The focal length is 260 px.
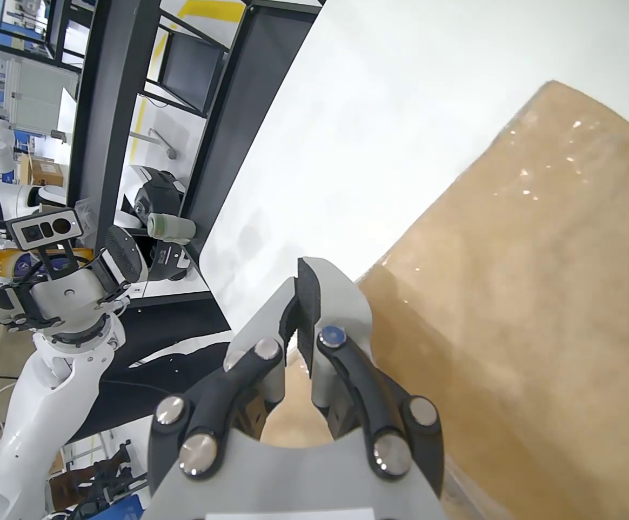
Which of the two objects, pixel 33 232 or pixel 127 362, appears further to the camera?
pixel 127 362

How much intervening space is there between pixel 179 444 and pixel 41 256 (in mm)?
348

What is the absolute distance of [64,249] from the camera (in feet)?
0.952

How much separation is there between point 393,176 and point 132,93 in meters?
0.412

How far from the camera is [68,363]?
1.063ft

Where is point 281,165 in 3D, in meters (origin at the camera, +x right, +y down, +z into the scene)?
(-0.051, -0.135, 0.386)

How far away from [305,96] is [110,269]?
31.8 cm

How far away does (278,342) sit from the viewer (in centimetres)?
8.7

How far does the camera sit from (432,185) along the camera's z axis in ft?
0.852

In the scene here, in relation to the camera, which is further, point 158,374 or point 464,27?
point 158,374

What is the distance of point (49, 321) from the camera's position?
0.742 feet

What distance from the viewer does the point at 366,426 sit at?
0.062 meters

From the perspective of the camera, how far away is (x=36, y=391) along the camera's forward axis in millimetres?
313

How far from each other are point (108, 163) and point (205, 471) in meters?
0.520

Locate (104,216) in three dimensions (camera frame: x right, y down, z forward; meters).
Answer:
(-0.379, -0.075, 0.452)

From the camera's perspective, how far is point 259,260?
415 mm

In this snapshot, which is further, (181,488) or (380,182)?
(380,182)
